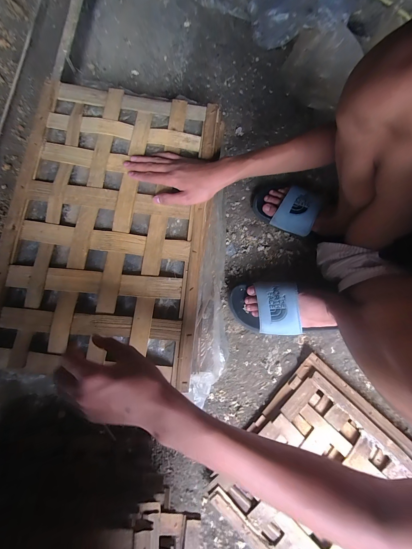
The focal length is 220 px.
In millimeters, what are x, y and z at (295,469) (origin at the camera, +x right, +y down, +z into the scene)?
(84, 186, 227)

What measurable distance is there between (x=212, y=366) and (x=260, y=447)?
0.601ft

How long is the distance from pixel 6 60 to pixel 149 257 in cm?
87.7

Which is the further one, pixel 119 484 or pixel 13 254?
pixel 119 484

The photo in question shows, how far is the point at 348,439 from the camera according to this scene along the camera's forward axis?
19.24 inches

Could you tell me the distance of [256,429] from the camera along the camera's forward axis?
1.552 ft

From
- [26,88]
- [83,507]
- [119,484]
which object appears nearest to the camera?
[83,507]

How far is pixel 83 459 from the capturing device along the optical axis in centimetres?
44.8

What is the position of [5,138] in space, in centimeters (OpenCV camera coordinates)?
(-54.8, -37.4, 53.6)

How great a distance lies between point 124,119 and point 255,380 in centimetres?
62.5

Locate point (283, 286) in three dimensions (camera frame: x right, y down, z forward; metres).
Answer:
(0.161, 0.023, 0.473)

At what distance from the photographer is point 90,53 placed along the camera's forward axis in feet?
2.104

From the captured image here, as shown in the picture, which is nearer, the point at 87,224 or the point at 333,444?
the point at 87,224

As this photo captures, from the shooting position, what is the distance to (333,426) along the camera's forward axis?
48.6 cm

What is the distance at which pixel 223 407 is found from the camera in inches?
19.31

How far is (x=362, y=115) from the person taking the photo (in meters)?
0.196

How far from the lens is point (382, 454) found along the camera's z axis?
500mm

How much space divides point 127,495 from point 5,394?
27.4 centimetres

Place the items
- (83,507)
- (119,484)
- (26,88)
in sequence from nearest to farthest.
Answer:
(83,507), (119,484), (26,88)

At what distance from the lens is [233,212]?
21.91 inches

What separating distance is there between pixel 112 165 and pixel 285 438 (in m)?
0.643

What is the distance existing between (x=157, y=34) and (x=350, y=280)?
89.3cm

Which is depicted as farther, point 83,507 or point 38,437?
point 38,437
